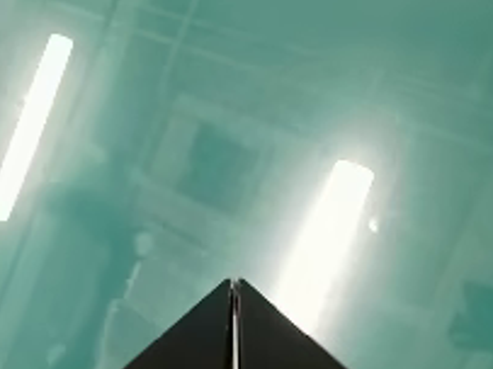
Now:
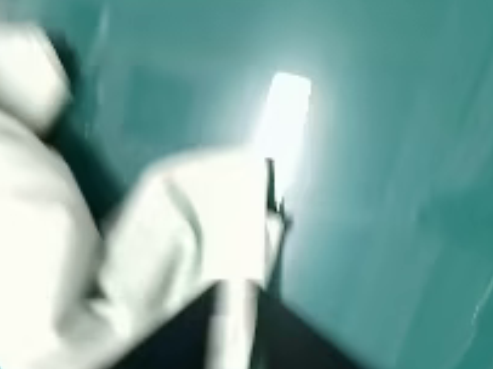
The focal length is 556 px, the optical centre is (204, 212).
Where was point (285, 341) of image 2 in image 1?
on the gripper
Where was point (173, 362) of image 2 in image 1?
on the gripper
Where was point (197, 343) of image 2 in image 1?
on the gripper
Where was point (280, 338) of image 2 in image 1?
on the gripper
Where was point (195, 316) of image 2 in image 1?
on the gripper
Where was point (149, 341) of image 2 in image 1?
on the gripper
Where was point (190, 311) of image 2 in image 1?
on the gripper
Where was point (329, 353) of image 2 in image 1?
on the gripper
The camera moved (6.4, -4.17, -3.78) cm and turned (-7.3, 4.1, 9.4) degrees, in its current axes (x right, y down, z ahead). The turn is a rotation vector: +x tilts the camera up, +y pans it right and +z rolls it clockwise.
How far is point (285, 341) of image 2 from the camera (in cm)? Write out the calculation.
In image 1: it moves with the camera, so can't triangulate
Depth by eye ≈ 12.1 cm
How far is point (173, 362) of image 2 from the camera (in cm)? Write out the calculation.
In image 1: it moves with the camera, so can't triangulate
Depth by eye ≈ 11.2 cm
